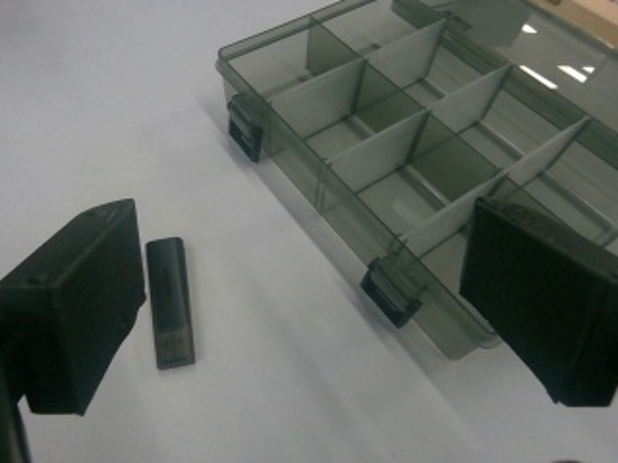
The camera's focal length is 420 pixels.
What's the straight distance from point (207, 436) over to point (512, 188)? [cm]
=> 16.8 cm
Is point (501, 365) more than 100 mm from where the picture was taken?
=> yep
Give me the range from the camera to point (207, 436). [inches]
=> 6.5 in
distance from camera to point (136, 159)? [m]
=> 0.236 m
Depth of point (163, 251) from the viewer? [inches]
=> 7.7 in
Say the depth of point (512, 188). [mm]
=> 194 mm
